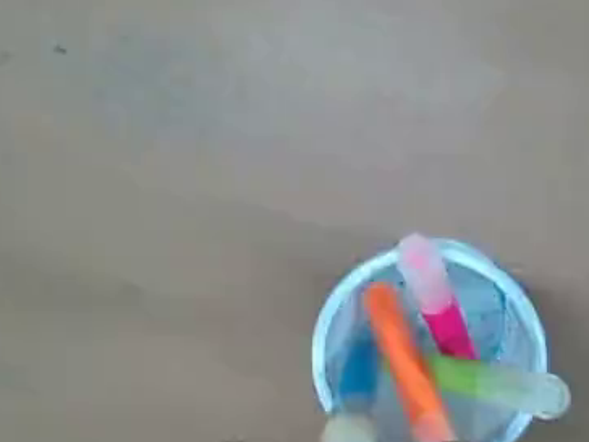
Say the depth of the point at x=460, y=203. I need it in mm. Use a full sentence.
The image puts the point at x=460, y=203 at a depth of 317 mm.

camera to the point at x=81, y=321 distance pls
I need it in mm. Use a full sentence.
The image puts the point at x=81, y=321 at a depth of 374 mm.

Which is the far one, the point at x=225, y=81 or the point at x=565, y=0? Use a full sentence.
Comparing how far the point at x=225, y=81 and the point at x=565, y=0 are from the camera, the farther is the point at x=225, y=81.

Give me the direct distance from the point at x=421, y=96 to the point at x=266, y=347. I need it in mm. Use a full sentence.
distance from the point at x=421, y=96 to the point at x=266, y=347 is roughly 158 mm

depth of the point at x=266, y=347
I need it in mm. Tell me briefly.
The scene depth at the point at x=266, y=347 is 347 mm.

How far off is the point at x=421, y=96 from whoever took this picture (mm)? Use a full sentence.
Relative to the camera, the point at x=421, y=96 sits at a depth of 319 mm.

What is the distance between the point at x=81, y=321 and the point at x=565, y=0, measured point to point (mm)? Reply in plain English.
Straight-line distance, the point at x=81, y=321 to the point at x=565, y=0: 312 mm.

